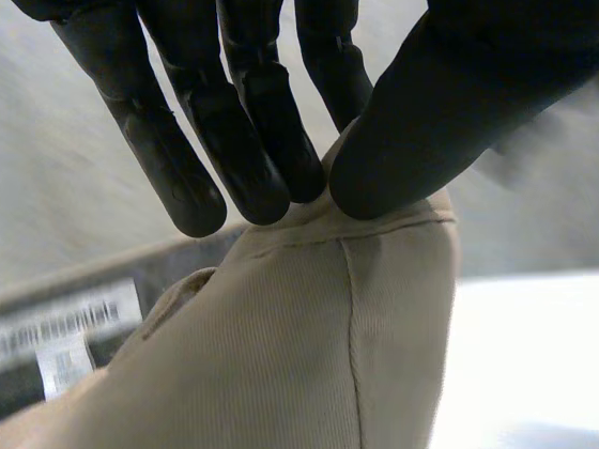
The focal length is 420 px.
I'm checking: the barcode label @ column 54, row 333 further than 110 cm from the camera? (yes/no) No
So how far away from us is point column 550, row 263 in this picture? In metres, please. Approximately 1.036 m.
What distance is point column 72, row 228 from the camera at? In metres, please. It's about 0.555 m away.
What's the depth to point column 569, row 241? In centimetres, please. Approximately 108.9 cm.
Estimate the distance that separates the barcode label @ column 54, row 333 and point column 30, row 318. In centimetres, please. I'd say 3.2 cm.
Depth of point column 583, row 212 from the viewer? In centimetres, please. Maybe 114.4 cm.
